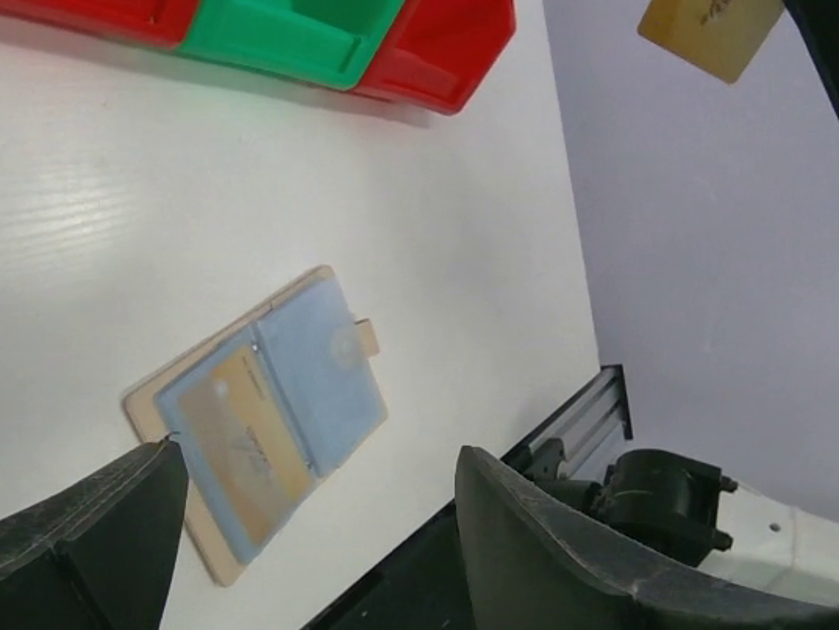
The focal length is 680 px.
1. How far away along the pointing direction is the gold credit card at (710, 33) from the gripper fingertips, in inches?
8.9 inches
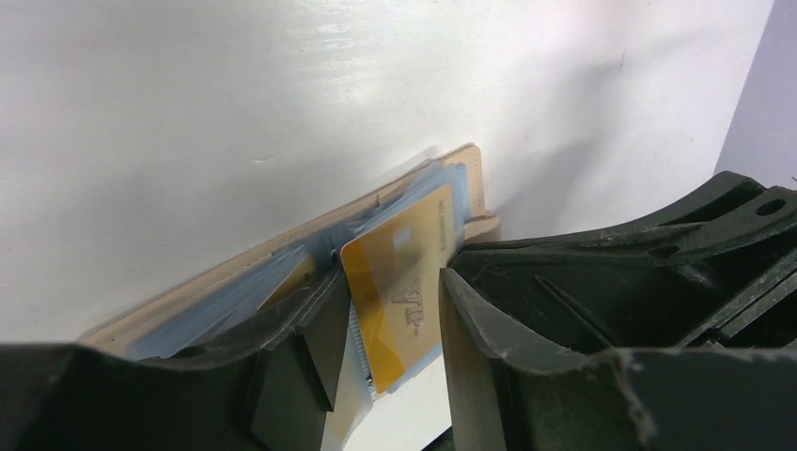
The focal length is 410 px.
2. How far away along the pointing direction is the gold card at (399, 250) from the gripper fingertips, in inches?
0.6 inches
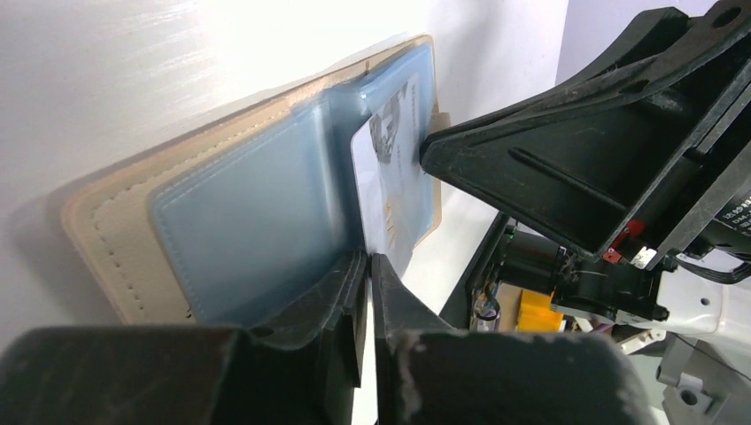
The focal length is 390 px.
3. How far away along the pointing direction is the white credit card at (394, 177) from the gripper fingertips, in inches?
1.0 inches
